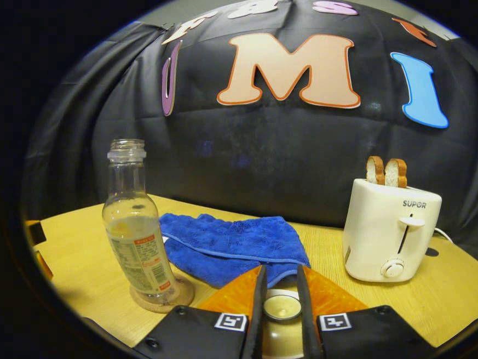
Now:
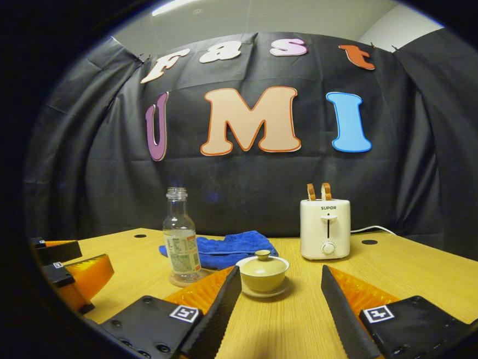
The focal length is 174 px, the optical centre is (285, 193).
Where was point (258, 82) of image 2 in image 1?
[301, 30]
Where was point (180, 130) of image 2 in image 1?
[196, 79]
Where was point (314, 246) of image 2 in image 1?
[370, 261]
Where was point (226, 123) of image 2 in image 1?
[256, 66]
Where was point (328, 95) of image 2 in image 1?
[393, 55]
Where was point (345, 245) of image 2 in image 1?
[415, 264]
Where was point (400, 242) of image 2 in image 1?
[462, 258]
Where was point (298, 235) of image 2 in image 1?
[339, 228]
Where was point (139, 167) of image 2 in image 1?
[149, 126]
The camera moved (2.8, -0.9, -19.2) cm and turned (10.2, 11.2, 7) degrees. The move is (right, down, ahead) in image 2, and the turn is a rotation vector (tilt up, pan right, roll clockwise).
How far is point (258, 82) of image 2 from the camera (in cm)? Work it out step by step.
In image 1: (301, 30)
Lens distortion: too large to triangulate
Depth: about 59.7 cm
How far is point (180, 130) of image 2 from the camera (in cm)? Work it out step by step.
In image 1: (196, 79)
Lens distortion: too large to triangulate
Depth: about 57.8 cm
